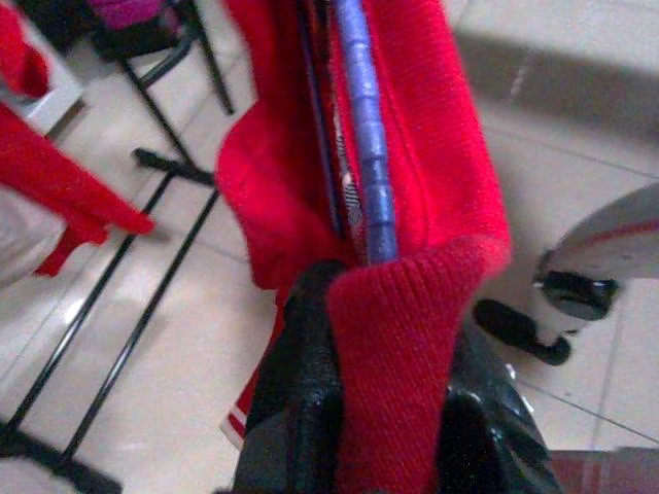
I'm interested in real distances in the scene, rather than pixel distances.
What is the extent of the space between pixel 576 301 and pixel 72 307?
964 mm

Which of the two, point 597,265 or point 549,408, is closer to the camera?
point 597,265

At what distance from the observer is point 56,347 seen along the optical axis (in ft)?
2.894

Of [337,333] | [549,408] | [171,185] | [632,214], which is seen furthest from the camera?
[171,185]

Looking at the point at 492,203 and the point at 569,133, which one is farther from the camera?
the point at 569,133

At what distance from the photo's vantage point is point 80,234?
0.711 meters

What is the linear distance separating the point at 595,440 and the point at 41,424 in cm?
103.4

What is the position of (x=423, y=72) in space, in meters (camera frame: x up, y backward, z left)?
(0.033, -0.077, -0.017)

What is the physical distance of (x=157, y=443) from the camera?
785 mm

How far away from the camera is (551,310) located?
558 mm

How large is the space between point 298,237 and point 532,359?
0.784 metres

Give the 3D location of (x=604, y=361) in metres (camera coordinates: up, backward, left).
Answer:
(-0.205, -0.762, -0.499)

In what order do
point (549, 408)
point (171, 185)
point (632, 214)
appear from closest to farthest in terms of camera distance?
point (632, 214) → point (549, 408) → point (171, 185)

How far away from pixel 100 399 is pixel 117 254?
0.320 meters

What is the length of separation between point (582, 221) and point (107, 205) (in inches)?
26.39

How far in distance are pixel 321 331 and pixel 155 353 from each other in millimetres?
890

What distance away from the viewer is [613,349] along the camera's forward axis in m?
0.768

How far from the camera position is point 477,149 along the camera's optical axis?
7.5cm

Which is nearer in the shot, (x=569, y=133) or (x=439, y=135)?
(x=439, y=135)

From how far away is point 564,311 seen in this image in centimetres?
53.2

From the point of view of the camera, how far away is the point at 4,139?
0.500 metres

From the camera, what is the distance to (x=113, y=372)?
0.853m

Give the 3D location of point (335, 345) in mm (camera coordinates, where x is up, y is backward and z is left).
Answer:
(-14, -61, 0)
